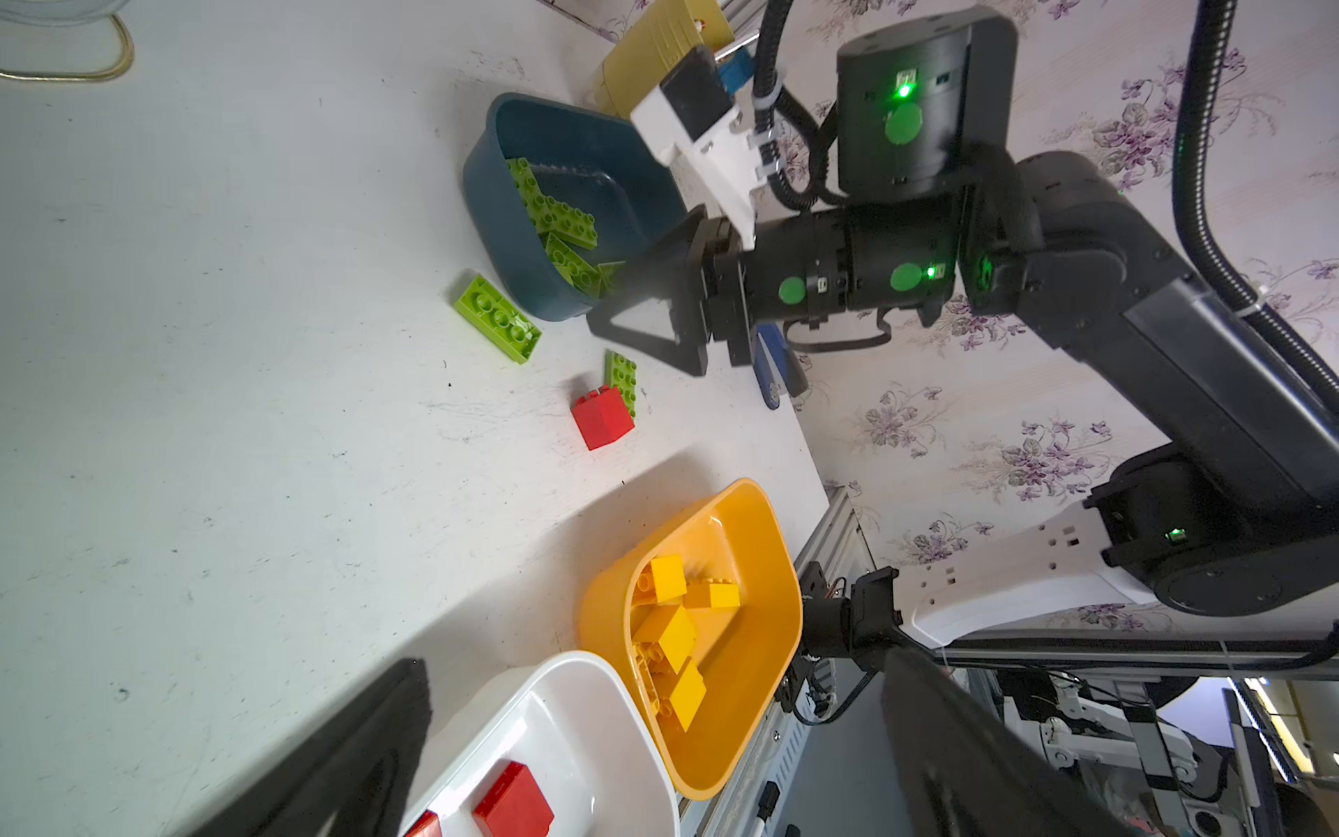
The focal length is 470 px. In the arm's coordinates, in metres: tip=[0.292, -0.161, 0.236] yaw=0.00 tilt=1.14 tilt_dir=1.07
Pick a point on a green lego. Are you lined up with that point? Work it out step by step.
Green lego: at (481, 303)
Going straight down, the gripper lands at: (326, 673)
Error right in the picture ≈ 0.037 m
Error up in the picture ≈ 0.229 m
Picture right, in the arm's axes = (cos(yaw), sin(yaw)) = (cos(0.00), sin(0.00)) = (1.000, 0.000)
Picture up, in the arm's axes = (-sin(yaw), cos(yaw)) = (0.000, 1.000)
Move = error right × picture right + error up × picture up = 0.037 × (1.000, 0.000) + 0.229 × (0.000, 1.000) = (0.037, 0.229) m
Target = tip + move = (0.292, -0.161) + (0.037, 0.229) = (0.329, 0.068) m
Length of the move = √(0.037² + 0.229²) = 0.232 m
Lined up (within 0.02 m)? 0.232 ≥ 0.02, so no
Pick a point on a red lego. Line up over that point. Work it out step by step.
Red lego: at (602, 416)
Going straight down, the gripper lands at: (326, 673)
Error right in the picture ≈ 0.144 m
Error up in the picture ≈ 0.173 m
Picture right, in the arm's axes = (cos(yaw), sin(yaw)) = (cos(0.00), sin(0.00)) = (1.000, 0.000)
Picture up, in the arm's axes = (-sin(yaw), cos(yaw)) = (0.000, 1.000)
Move = error right × picture right + error up × picture up = 0.144 × (1.000, 0.000) + 0.173 × (0.000, 1.000) = (0.144, 0.173) m
Target = tip + move = (0.292, -0.161) + (0.144, 0.173) = (0.436, 0.012) m
Length of the move = √(0.144² + 0.173²) = 0.225 m
Lined up before the move (within 0.02 m)? 0.225 ≥ 0.02, so no
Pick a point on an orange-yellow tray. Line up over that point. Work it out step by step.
Orange-yellow tray: at (727, 538)
Going straight down, the gripper lands at: (326, 673)
Error right in the picture ≈ 0.347 m
Error up in the picture ≈ 0.114 m
Picture right, in the arm's axes = (cos(yaw), sin(yaw)) = (cos(0.00), sin(0.00)) = (1.000, 0.000)
Picture up, in the arm's axes = (-sin(yaw), cos(yaw)) = (0.000, 1.000)
Move = error right × picture right + error up × picture up = 0.347 × (1.000, 0.000) + 0.114 × (0.000, 1.000) = (0.347, 0.114) m
Target = tip + move = (0.292, -0.161) + (0.347, 0.114) = (0.639, -0.047) m
Length of the move = √(0.347² + 0.114²) = 0.365 m
Lined up before the move (within 0.02 m)? 0.365 ≥ 0.02, so no
